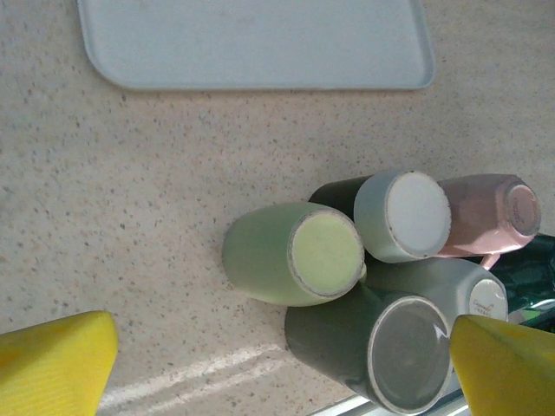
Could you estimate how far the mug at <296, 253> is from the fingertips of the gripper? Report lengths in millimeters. 113
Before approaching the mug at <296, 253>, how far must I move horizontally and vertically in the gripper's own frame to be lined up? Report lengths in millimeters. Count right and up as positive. (8, -46)
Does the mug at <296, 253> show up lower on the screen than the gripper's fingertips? no
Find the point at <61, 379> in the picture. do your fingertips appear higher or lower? higher
